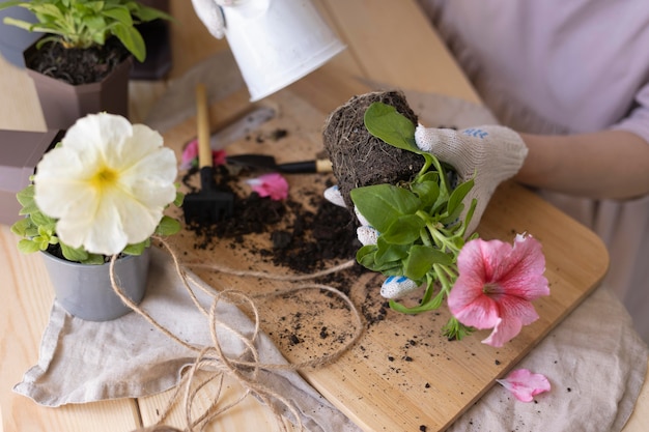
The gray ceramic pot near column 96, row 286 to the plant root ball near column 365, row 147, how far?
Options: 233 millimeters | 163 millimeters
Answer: 233 millimeters
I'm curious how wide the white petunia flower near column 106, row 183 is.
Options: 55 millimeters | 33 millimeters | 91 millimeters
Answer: 91 millimeters
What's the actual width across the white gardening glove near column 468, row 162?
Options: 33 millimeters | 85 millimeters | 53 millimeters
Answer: 85 millimeters
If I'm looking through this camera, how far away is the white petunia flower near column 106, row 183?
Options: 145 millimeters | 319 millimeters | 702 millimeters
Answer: 702 millimeters
